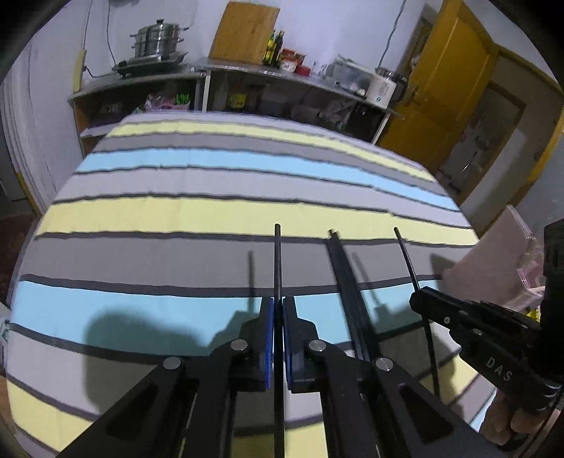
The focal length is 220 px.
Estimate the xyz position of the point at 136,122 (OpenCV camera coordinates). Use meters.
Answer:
(-0.256, -0.222, 0.278)

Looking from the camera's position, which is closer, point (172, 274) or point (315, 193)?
point (172, 274)

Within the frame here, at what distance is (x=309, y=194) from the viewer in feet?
0.814

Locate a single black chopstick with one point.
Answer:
(277, 260)

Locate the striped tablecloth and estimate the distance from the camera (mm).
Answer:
[211, 211], 197 mm

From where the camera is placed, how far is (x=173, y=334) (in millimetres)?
126

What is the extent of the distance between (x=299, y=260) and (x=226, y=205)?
8.8cm

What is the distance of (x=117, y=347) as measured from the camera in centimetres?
10.6

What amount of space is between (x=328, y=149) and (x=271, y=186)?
174 millimetres

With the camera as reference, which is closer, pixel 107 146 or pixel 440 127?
pixel 107 146

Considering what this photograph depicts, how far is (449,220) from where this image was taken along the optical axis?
34.1 centimetres

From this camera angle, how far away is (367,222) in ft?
0.804

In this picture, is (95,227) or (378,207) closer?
(95,227)

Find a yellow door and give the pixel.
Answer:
(448, 77)

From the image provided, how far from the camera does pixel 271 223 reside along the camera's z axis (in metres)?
0.206

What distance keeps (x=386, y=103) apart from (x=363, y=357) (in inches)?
50.87

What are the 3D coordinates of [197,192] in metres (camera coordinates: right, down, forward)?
(-0.084, -0.054, 0.207)

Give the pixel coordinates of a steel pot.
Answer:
[158, 38]

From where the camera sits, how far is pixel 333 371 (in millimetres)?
64

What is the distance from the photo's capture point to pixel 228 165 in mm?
248

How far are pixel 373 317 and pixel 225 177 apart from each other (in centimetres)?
21.0
